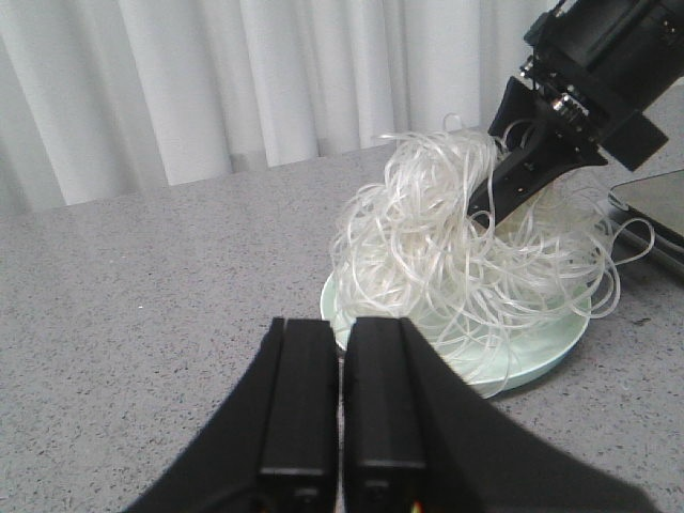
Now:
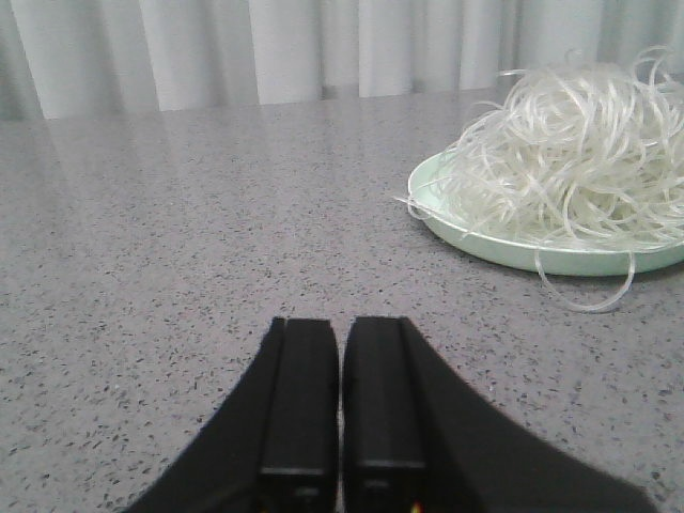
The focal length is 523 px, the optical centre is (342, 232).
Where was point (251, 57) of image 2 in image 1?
[154, 137]
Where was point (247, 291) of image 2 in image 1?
hidden
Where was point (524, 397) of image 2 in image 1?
out of view
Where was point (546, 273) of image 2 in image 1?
hidden
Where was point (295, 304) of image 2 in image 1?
hidden
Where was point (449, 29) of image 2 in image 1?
[344, 93]
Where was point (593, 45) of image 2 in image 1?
[475, 95]
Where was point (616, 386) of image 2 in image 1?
out of view
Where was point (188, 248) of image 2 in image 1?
[118, 402]
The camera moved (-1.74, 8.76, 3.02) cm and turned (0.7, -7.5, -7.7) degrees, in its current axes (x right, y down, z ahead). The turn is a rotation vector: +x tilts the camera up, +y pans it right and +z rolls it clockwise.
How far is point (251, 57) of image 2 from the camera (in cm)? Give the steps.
Match in image 1: (154, 137)
Lens distortion: small
With the camera's turn undone = (154, 137) rotated by (-0.7, 7.5, 7.7) degrees = (242, 128)
Shift in y = 128 - 57 = 71 px
Pixels from centre = 128 - 232 = -104 px
Depth = (focal length * move down - pixels from centre * move ahead) / shift = (523 * 8.76 - (-104) * 3.02) / 71 = (4581.48 - (-314.08)) / 71 = 4895.56 / 71 = 69.0 cm
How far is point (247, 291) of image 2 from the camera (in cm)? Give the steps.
Match in image 1: hidden, so can't triangulate
Estimated depth ≈ 27.8 cm
